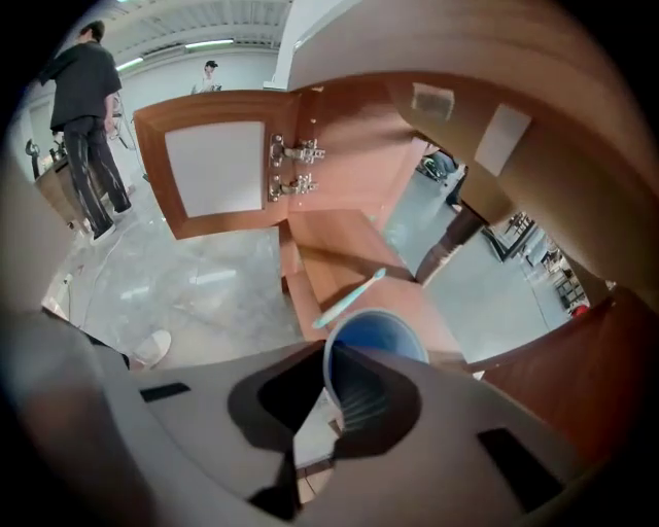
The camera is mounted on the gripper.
Query: Is the blue cup at (377, 336) further back in the scene than the spot at (454, 242)?
Result: no
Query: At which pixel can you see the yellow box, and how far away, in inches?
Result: no yellow box visible
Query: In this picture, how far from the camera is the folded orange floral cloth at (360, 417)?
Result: not in the image
Query: Determine whether the light-blue toothbrush at (351, 299) is positioned at a distance of less than 21 inches from the camera.
Result: yes
